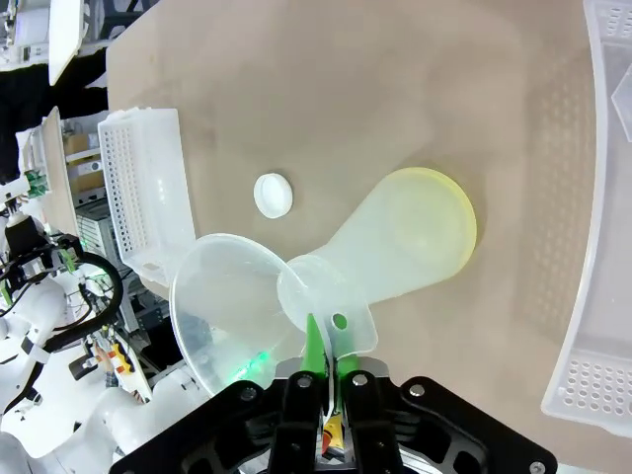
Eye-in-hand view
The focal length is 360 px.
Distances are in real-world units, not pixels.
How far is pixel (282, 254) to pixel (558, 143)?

That's roughly 335 millimetres.

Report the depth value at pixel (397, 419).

The depth is 94 millimetres.

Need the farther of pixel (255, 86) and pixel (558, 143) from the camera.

Pixel (255, 86) is more distant.

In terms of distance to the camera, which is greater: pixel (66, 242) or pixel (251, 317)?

The farther one is pixel (66, 242).

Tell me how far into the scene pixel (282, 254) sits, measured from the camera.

About 451 millimetres.

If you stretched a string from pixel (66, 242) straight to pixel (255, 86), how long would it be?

Around 317 millimetres, point to point.

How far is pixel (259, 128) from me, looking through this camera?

Looks like 411 millimetres.

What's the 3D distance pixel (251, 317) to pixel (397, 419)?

Around 117 millimetres.

